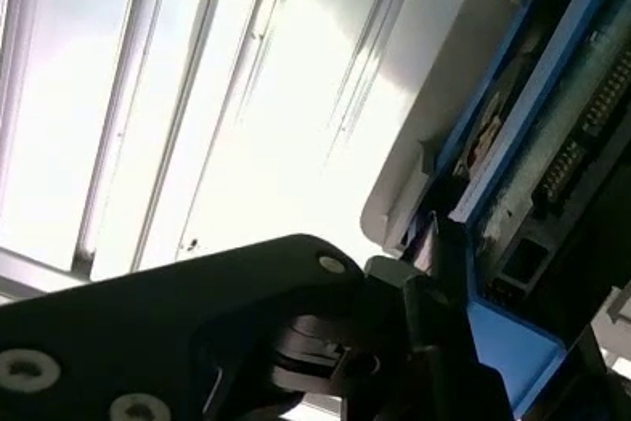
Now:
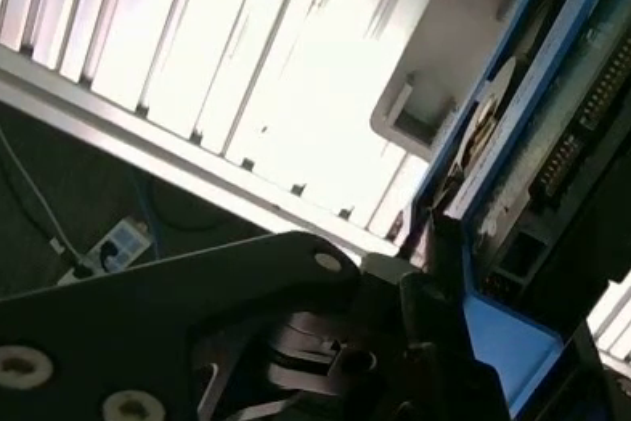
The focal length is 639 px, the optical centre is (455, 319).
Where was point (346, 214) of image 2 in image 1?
hidden
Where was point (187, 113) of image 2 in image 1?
[59, 230]
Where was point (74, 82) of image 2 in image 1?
out of view
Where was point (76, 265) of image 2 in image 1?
hidden
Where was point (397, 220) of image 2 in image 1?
hidden
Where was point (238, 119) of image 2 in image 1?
[145, 234]
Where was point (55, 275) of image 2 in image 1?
hidden
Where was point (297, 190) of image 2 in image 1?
hidden
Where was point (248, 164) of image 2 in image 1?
hidden
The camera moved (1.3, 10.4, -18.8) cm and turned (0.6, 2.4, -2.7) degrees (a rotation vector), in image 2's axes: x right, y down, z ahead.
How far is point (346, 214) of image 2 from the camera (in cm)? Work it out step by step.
In image 1: hidden, so can't triangulate
Estimated depth ≈ 49.7 cm
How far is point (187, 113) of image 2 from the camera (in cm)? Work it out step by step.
In image 1: (59, 230)
Lens distortion: small
Corrected for the turn = (59, 230) rotated by (-0.6, -2.4, 2.7) degrees = (26, 215)
Parallax in x = 26 − 187 = -161 px
Pixels from centre = 26 − 455 = -429 px
Depth = (focal length × move right − pixels from centre × move ahead) ÷ parallax = (639 × 1.3 − (-429) × (-18.8)) ÷ (-161) = (830.7 − 8065.2) ÷ (-161) = -7234.5 ÷ (-161) = 44.9 cm
